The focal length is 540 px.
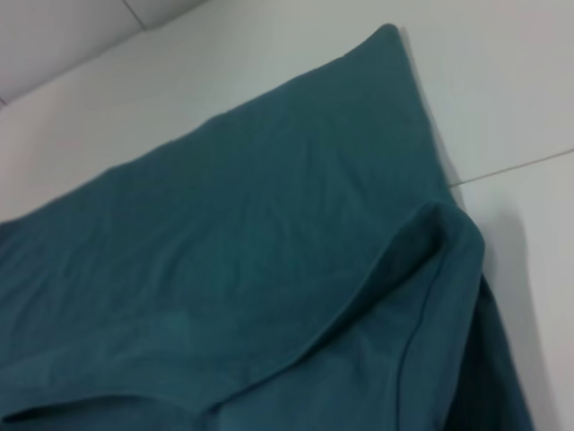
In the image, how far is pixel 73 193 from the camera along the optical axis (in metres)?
0.66

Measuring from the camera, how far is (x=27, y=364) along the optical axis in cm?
46.3

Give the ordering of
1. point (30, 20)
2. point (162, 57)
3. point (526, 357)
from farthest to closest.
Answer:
point (30, 20)
point (162, 57)
point (526, 357)

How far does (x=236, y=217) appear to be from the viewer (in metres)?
0.45

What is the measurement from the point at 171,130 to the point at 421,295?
41.8 centimetres

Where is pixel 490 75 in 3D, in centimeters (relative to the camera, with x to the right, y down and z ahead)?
(14.6, -10.5, 40.6)

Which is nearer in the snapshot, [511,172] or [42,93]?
[511,172]

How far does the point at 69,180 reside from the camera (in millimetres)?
691

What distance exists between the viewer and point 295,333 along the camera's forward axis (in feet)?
1.10

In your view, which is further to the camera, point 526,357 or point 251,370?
point 251,370

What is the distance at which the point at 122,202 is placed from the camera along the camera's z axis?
0.57m

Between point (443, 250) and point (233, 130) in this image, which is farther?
point (233, 130)

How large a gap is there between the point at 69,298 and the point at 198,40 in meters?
0.44

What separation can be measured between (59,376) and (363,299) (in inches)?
10.27

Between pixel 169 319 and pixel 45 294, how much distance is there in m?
0.19

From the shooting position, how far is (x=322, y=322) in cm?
33.0

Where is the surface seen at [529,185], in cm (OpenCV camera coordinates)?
(14.0, -1.9, 32.4)

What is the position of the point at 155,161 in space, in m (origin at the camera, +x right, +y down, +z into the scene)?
(-0.151, -0.062, 0.600)

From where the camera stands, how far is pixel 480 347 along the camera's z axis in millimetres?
274

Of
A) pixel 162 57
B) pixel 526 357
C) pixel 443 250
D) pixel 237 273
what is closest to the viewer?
pixel 526 357

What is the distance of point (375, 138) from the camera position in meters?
0.42

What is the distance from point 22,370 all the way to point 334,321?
11.61 inches

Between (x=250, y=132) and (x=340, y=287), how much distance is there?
0.24 m
